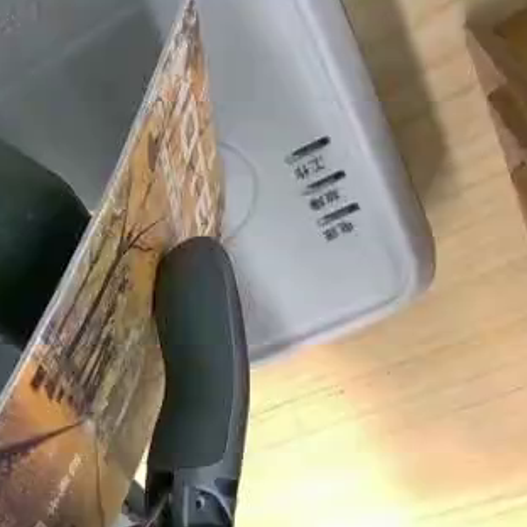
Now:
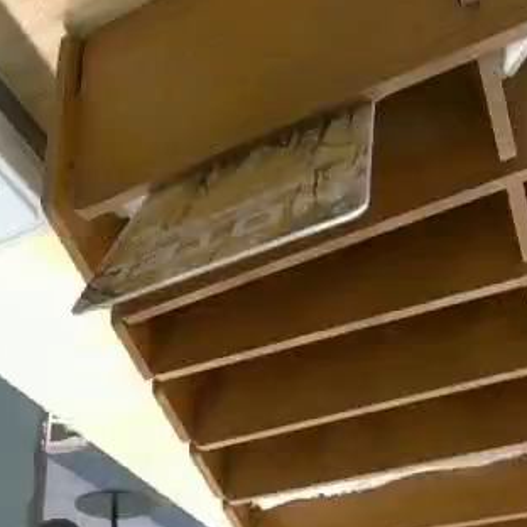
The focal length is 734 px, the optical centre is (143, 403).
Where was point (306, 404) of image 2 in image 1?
out of view
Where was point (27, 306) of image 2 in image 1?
[278, 453]
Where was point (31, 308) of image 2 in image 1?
[282, 456]
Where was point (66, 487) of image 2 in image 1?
out of view
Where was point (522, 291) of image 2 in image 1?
out of view
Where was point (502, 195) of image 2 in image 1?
out of view
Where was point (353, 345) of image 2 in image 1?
out of view
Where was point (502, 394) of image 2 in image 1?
out of view
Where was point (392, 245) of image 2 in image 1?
out of view
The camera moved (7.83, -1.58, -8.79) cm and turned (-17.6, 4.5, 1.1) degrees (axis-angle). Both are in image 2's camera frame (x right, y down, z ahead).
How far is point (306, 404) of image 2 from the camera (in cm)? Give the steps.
Match in image 1: out of view, so can't triangulate
Depth by eye ~ 20.9 cm
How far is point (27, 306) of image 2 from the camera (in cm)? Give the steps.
Match in image 1: (278, 453)
Lens distortion: small
With the camera's turn undone = (278, 453) rotated by (17.6, -4.5, -1.1) degrees = (220, 223)
Shift in x = 220 - 27 = 193 px
Pixels from centre = 220 - 143 = 77 px
Depth = (focal length * move right - pixels from centre * move ahead) / shift = (734 * 7.83 - 77 * (-8.79)) / 193 = (5747.22 - (-676.83)) / 193 = 6424.05 / 193 = 33.3 cm
